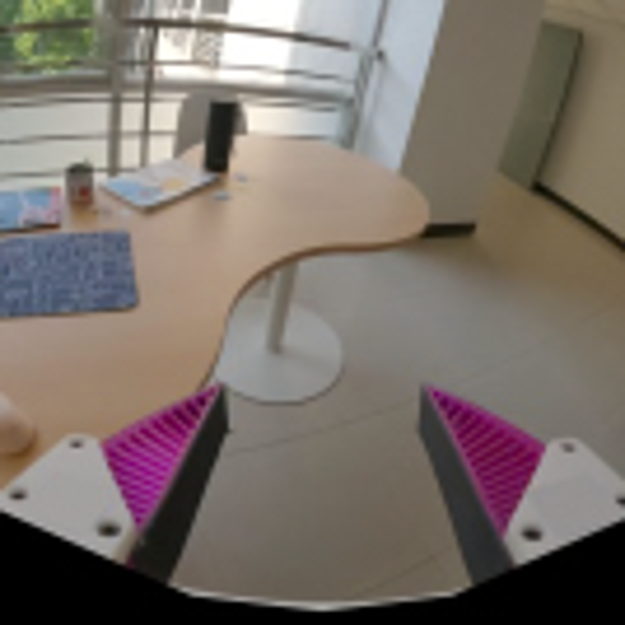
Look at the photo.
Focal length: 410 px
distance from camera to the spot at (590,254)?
About 3.31 m
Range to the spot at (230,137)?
About 1.08 m
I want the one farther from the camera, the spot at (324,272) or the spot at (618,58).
The spot at (618,58)
